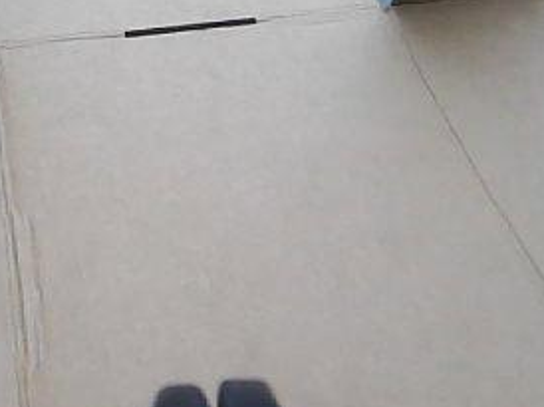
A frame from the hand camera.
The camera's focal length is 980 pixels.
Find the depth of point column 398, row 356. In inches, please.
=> 12.8 inches.
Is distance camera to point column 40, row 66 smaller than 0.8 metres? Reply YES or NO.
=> YES
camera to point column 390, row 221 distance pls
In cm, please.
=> 36.8 centimetres from the camera.
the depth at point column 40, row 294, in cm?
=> 33.1 centimetres.
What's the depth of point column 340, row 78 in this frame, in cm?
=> Depth: 42.3 centimetres.
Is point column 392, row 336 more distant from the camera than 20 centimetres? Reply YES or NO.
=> YES
